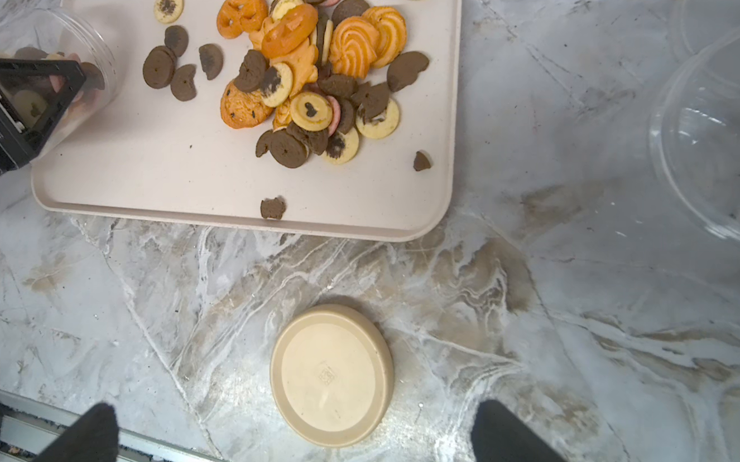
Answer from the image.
The distance from the camera to the table near <174, 310> is 11.4 inches.
The camera depth at the tray near <233, 218> is 11.2 inches.
Of the spot at <147, 208> and the spot at <578, 251>, the one with the larger depth is the spot at <147, 208>.
In camera coordinates, the lid near <332, 375> has a depth of 9.9 inches.
The table near <174, 310> and the lid near <332, 375> sit about 5.6 inches from each other.
The spot at <656, 78> lies at roughly 10.1 inches from the camera.
The camera sees the spot at <66, 228> at a depth of 12.2 inches.
The distance from the spot at <427, 160> to the spot at <147, 208> is 9.2 inches.
